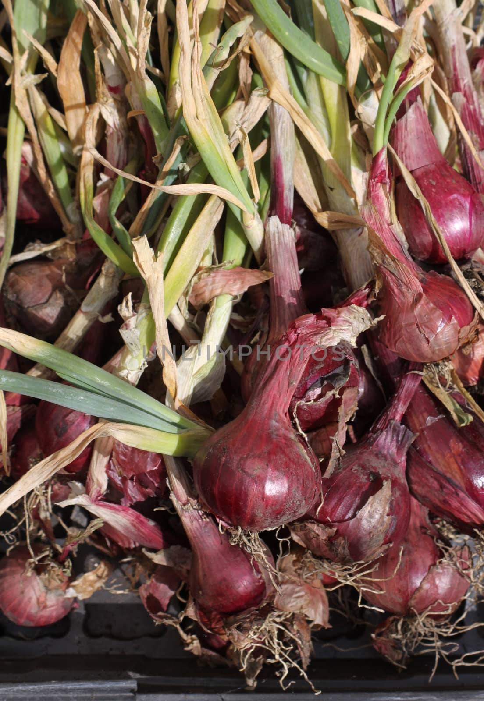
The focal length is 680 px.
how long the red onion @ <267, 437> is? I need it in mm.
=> 117
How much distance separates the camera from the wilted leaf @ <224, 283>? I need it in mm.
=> 384
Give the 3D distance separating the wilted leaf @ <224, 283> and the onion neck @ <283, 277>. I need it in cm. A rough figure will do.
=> 3
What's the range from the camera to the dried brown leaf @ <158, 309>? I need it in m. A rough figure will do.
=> 0.36
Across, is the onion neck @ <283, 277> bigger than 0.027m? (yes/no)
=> No
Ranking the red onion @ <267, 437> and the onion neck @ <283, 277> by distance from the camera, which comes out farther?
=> onion neck
